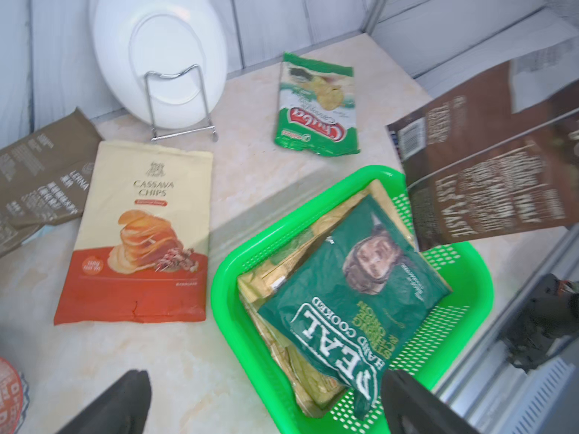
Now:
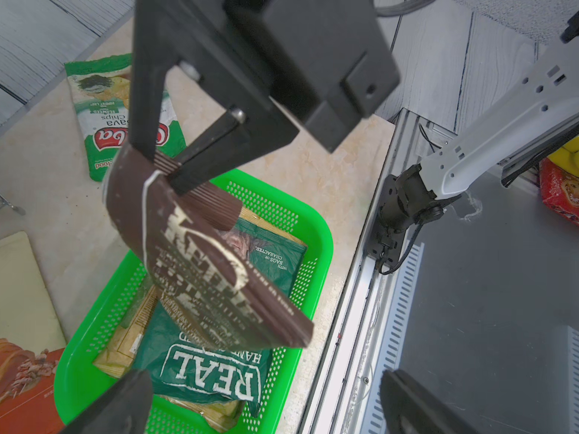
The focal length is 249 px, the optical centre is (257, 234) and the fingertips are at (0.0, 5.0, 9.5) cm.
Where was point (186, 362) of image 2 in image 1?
[315, 325]
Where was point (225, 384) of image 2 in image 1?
[348, 367]
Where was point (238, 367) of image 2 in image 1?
[361, 359]
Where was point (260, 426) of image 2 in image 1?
[369, 430]
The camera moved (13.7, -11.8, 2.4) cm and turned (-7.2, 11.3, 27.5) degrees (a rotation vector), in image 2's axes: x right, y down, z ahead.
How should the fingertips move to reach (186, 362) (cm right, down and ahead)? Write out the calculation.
In image 1: (315, 325)
Lens distortion: small
Without the rotation = (315, 325) rotated by (7.2, -11.3, -27.5) degrees = (291, 266)
Parallax in x = 291 − 186 = 105 px
Pixels from centre = 291 − 257 = 34 px
Depth = (focal length × move right − pixels from centre × move ahead) ÷ parallax = (249 × 13.7 − 34 × 2.4) ÷ 105 = (3411.3 − 81.6) ÷ 105 = 3329.7 ÷ 105 = 31.7 cm
Right of the camera ≈ -9.1 cm
Down from the camera ≈ 15.2 cm
From the fingertips = (right, down, depth) − fingertips = (-9.1, 15.2, 31.7) − (0.0, 5.0, 9.5) = (-9.1, 10.2, 22.2) cm
Is that point where the fingertips would close? no
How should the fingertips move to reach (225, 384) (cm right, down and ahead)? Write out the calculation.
In image 1: (348, 367)
Lens distortion: small
Without the rotation = (348, 367) rotated by (7.2, -11.3, -27.5) degrees = (332, 284)
Parallax in x = 332 − 225 = 107 px
Pixels from centre = 332 − 257 = 75 px
Depth = (focal length × move right − pixels from centre × move ahead) ÷ parallax = (249 × 13.7 − 75 × 2.4) ÷ 107 = (3411.3 − 180) ÷ 107 = 3231.3 ÷ 107 = 30.2 cm
Right of the camera ≈ -3.9 cm
Down from the camera ≈ 17.0 cm
From the fingertips = (right, down, depth) − fingertips = (-3.9, 17.0, 30.2) − (0.0, 5.0, 9.5) = (-3.9, 12.0, 20.7) cm
Is that point where the fingertips would close? no
